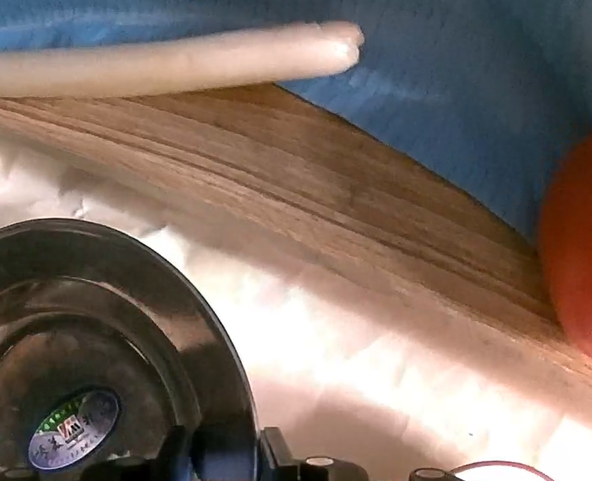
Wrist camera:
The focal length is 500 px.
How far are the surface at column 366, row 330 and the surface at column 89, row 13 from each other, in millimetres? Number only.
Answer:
175
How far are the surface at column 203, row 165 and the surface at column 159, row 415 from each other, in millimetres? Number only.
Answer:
84
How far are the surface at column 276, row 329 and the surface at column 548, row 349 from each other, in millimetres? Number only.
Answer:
109
